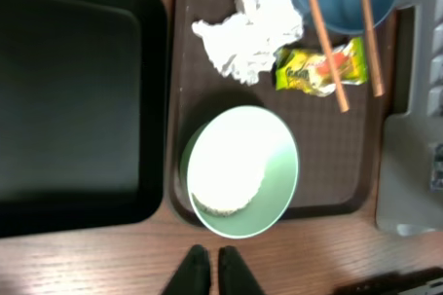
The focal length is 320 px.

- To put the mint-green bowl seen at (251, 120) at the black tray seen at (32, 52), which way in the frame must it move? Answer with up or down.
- up
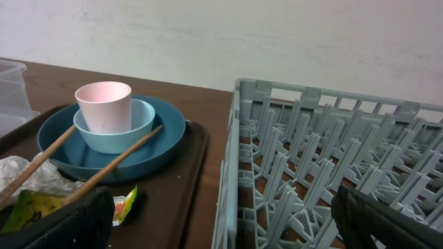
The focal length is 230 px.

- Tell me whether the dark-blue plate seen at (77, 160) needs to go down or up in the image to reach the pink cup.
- up
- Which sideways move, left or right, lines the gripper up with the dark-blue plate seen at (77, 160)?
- left
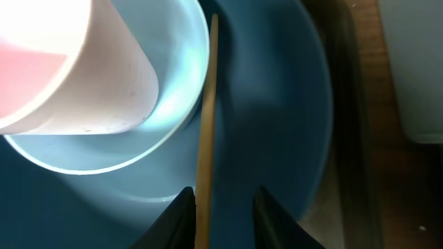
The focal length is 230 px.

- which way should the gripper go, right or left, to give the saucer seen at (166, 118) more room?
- right
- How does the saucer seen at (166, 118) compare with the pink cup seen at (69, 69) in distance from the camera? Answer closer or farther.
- farther
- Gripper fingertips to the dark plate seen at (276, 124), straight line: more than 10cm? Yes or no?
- no
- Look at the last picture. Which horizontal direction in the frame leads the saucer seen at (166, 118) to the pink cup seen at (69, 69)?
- left
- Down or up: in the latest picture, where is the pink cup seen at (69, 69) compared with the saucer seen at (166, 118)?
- up
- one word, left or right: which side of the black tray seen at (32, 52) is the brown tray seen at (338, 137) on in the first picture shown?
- right
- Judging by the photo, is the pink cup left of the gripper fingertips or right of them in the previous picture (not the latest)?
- left
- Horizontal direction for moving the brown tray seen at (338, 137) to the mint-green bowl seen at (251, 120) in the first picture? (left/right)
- left
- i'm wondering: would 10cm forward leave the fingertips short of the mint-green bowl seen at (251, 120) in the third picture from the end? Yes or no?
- yes
